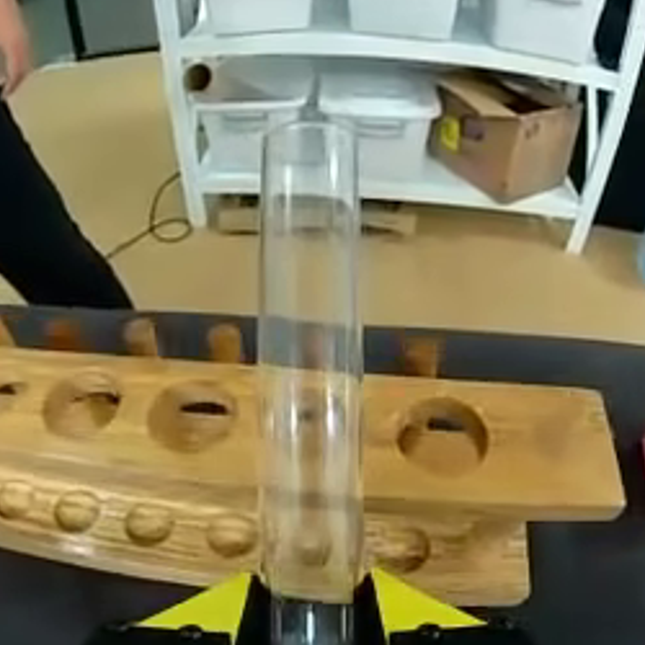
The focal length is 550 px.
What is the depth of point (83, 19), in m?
2.512
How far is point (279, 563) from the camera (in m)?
0.101
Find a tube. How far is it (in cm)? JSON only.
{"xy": [308, 347], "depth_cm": 10.9}
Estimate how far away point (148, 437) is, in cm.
12.3
